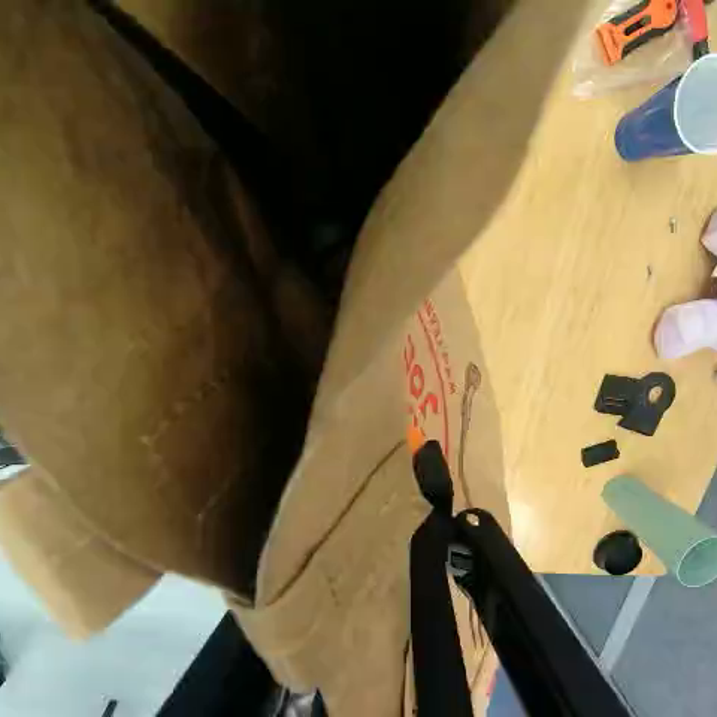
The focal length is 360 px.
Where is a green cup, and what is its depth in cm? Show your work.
Position in the image: (690, 560)
Edge pixels: (652, 548), (678, 507)
Size in pixels = √((678 − 652)² + (548 − 507)²) = 49 px
Actual size ≈ 7.3 cm
Distance = focal length × actual size ÷ size in pixels = 360 × 7.3 ÷ 49 = 53.6 cm
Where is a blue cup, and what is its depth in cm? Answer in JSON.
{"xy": [699, 112], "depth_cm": 40.6}
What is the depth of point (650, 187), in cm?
48.6
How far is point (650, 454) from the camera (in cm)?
61.9
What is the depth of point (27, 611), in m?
1.395
